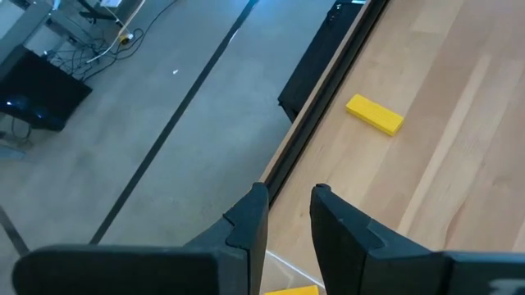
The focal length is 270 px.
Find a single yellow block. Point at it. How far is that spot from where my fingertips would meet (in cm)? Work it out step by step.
Where the fingertips would meet: pixel (289, 196), depth ≈ 11.0 cm
Single yellow block: pixel (374, 115), depth ≈ 34.7 cm
Ahead = object depth - fingertip depth = 34.7 - 11.0 = 23.7 cm
Right of the fingertips ≈ 13.3 cm
Down from the fingertips ≈ -6.5 cm
Straight-line distance = √(ahead² + right² + down²) = √(23.7² + 13.3² + (-6.5)²) = 27.9 cm
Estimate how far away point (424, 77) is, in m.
0.354
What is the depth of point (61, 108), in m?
2.121
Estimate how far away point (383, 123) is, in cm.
33.9
